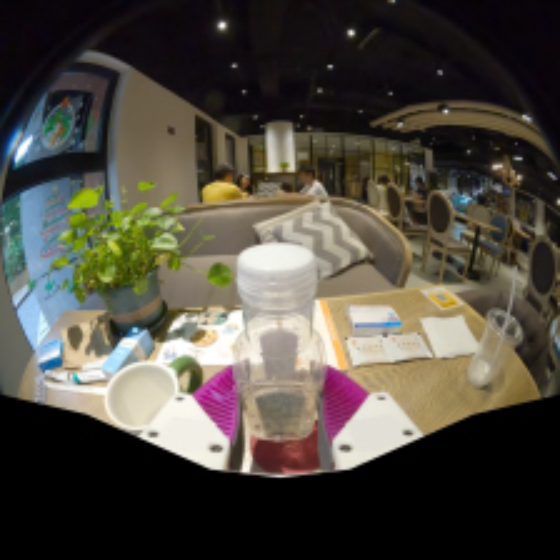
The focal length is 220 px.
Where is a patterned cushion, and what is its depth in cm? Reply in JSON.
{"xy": [321, 231], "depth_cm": 110.1}
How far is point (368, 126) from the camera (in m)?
4.589
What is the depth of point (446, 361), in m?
0.264
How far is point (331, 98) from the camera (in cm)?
328.1
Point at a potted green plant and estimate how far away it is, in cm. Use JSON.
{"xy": [118, 256], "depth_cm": 27.4}
